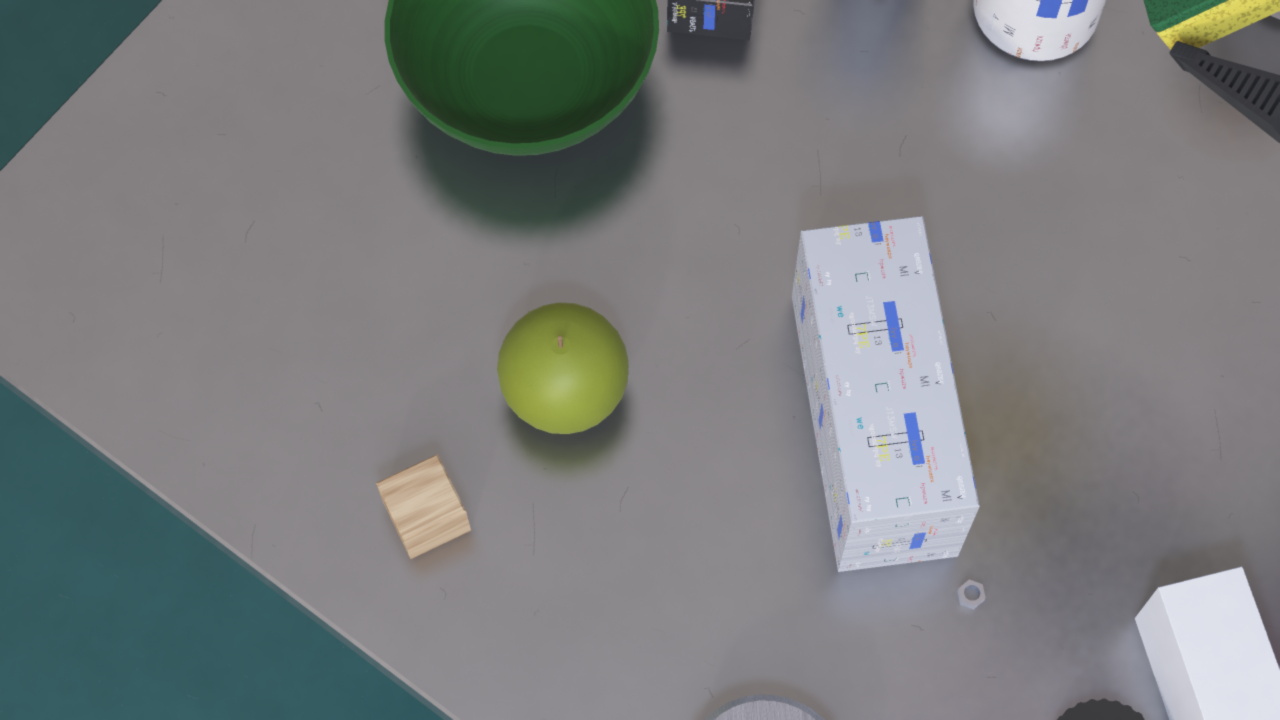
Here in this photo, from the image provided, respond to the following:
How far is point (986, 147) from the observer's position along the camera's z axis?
128.7cm

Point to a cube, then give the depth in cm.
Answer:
(424, 506), 117.3 cm

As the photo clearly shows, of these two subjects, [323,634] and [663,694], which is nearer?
[663,694]

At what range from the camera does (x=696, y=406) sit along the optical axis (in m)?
1.230

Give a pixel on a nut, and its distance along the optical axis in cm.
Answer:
[972, 586], 118.7 cm

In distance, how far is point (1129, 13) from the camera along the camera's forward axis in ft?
4.324

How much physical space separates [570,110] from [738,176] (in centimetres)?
10.4

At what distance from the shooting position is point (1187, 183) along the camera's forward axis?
1.277 m

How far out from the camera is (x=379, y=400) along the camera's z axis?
123.3cm

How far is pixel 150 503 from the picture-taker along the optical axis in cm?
202.9

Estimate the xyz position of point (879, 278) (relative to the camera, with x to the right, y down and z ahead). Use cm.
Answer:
(12.4, -4.2, 116.0)

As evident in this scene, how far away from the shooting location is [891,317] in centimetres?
115.2

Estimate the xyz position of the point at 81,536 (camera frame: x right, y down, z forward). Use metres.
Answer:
(-0.502, 0.159, 2.018)

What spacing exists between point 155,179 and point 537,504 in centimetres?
29.6

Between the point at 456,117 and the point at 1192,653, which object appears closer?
the point at 1192,653

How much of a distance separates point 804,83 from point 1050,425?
247 millimetres

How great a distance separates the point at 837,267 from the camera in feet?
3.813

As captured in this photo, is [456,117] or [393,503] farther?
[456,117]

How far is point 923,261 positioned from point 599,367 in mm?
177
